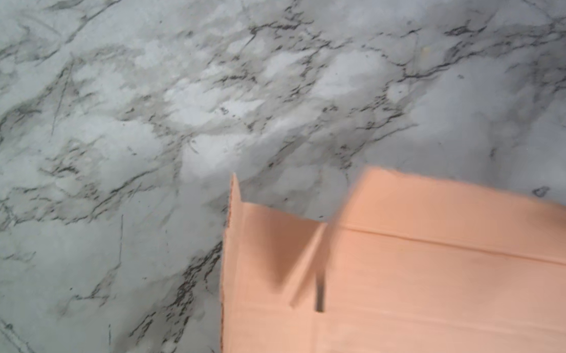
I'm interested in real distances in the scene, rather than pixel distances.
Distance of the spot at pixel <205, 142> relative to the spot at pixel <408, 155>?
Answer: 10.5 cm
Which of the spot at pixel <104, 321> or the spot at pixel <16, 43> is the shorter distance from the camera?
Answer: the spot at pixel <104, 321>
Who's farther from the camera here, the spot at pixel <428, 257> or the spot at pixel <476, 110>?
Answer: the spot at pixel <476, 110>
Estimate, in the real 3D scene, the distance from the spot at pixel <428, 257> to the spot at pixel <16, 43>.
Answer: 23.8 cm
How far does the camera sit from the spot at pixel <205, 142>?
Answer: 17.7 cm
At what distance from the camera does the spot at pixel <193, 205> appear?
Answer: 16.6 cm
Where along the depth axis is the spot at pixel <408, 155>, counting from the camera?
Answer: 19.6 cm
